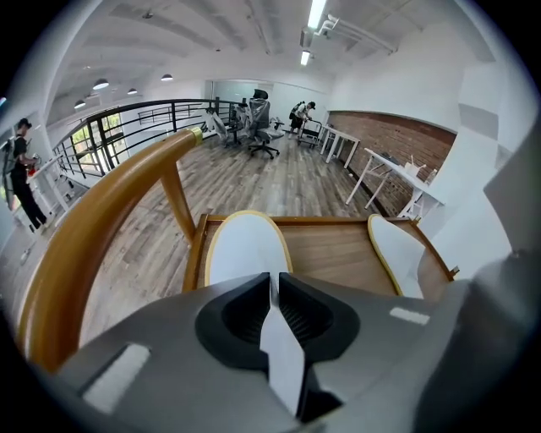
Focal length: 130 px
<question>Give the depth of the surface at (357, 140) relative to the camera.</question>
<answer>2.37 m</answer>
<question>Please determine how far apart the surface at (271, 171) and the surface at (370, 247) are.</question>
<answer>1.87 m</answer>
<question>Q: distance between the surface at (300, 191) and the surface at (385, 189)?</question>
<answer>1.40 m</answer>
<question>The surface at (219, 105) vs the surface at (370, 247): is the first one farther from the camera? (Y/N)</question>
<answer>Y</answer>
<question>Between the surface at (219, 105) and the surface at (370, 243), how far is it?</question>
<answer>6.71 m</answer>
